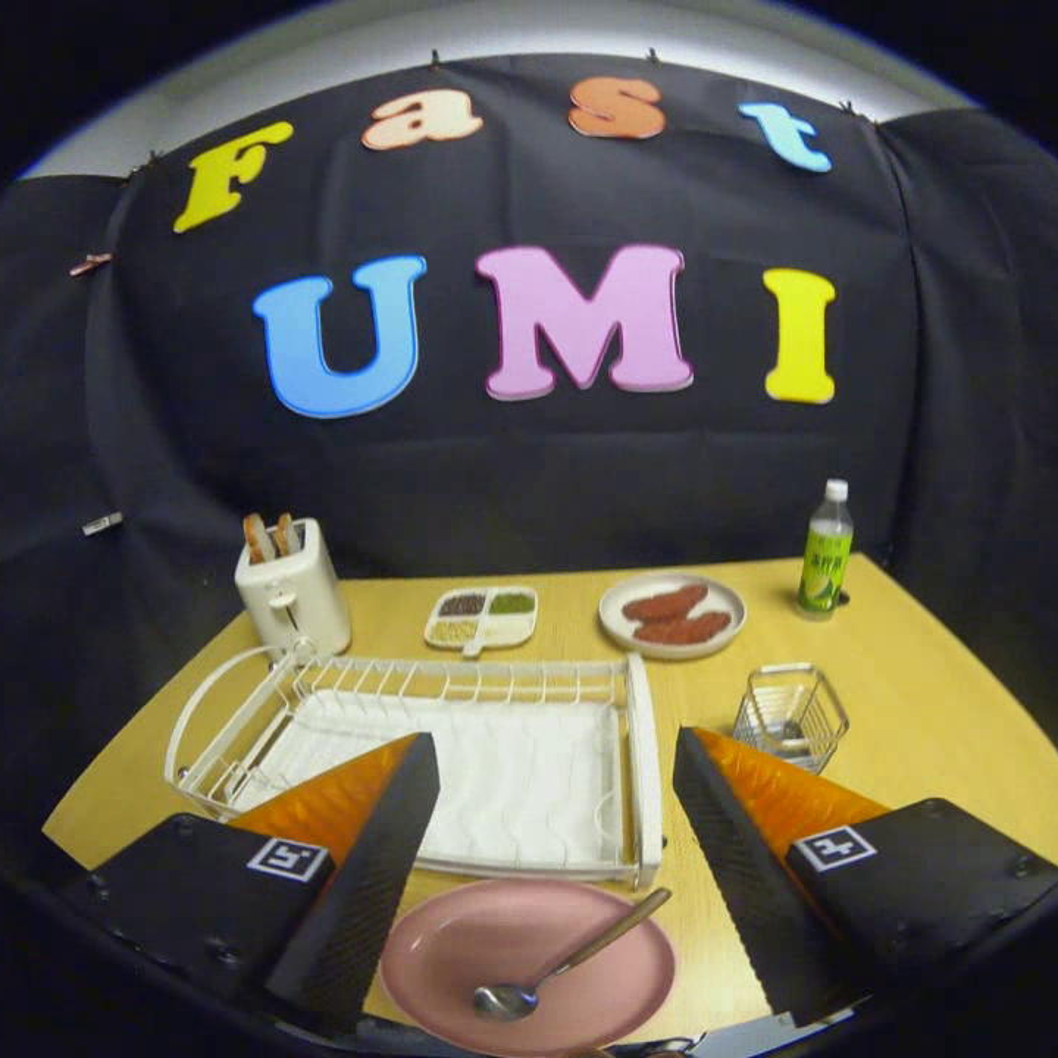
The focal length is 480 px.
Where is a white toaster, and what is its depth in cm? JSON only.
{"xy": [293, 604], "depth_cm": 53.0}
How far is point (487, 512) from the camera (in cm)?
81.0
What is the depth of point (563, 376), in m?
0.733
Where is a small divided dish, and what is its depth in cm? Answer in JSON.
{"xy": [476, 619], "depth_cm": 65.7}
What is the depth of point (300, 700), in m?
0.491
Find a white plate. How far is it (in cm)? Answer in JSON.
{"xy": [653, 582], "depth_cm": 71.1}
